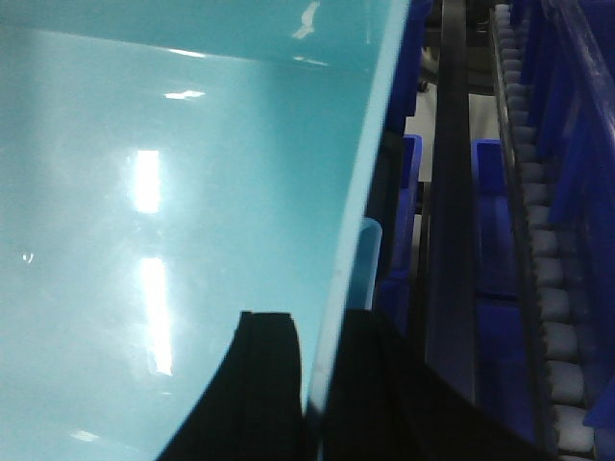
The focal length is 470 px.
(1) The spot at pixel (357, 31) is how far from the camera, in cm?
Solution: About 20 cm.
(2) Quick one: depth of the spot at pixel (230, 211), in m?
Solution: About 0.21 m.
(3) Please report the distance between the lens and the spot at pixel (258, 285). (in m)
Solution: About 0.20 m.
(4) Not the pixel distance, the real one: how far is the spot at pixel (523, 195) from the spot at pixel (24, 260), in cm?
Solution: About 48 cm.
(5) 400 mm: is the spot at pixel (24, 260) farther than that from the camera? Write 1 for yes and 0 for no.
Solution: 0
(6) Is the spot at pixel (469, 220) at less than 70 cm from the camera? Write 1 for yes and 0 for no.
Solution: 1
